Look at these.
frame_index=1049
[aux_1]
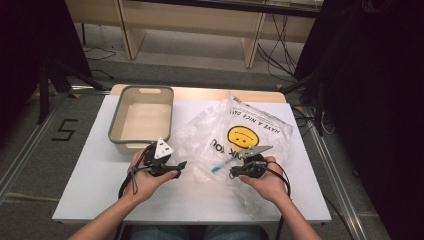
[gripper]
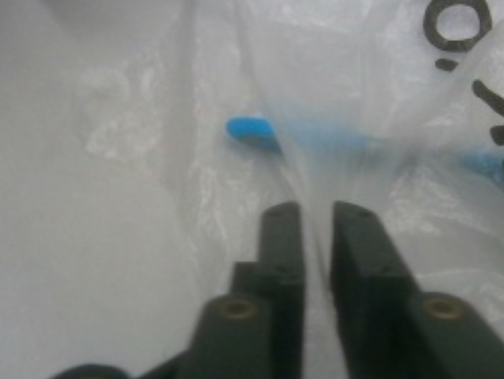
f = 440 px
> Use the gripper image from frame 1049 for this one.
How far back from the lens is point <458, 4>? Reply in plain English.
Point <458, 4> sits about 6.9 inches away.
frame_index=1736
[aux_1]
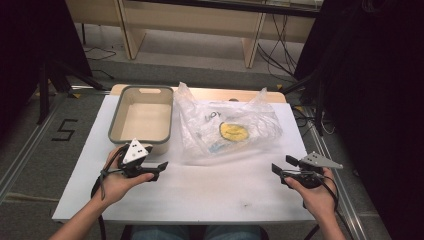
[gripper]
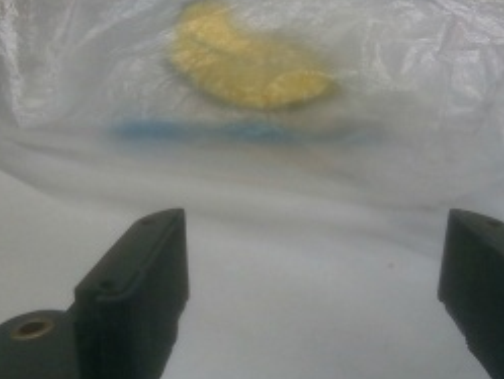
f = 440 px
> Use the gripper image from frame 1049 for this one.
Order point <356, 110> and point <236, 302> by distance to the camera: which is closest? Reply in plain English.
Pretty sure it's point <236, 302>.
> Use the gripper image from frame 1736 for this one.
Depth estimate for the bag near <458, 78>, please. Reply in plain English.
That's 9.1 inches.
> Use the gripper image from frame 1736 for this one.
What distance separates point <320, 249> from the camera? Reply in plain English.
8.8 inches from the camera.
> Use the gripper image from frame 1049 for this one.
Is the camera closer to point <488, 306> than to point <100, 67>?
Yep.
